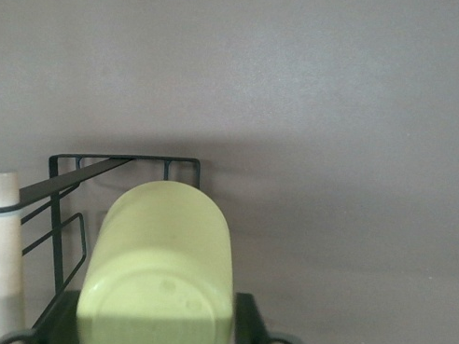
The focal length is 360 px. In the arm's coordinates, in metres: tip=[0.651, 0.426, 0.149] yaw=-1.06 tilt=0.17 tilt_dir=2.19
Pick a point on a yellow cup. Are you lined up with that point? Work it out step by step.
Yellow cup: at (155, 288)
Spot straight below the gripper: (160, 308)
Offset right in the image ≈ 0.005 m
Offset up in the image ≈ 0.023 m
Image right, in the arm's axes = (cos(yaw), sin(yaw)) = (cos(-1.06), sin(-1.06)) = (0.489, -0.872)
Image up, in the arm's axes = (-sin(yaw), cos(yaw)) = (0.872, 0.489)
Move = offset right × image right + offset up × image up = 0.005 × (0.489, -0.872) + 0.023 × (0.872, 0.489) = (0.023, 0.007) m
Goal = tip + move = (0.651, 0.426) + (0.023, 0.007) = (0.674, 0.433) m
Distance to move = √(0.023² + 0.007²) = 0.024 m
Lined up (within 0.02 m)? 0.024 ≥ 0.02, so no
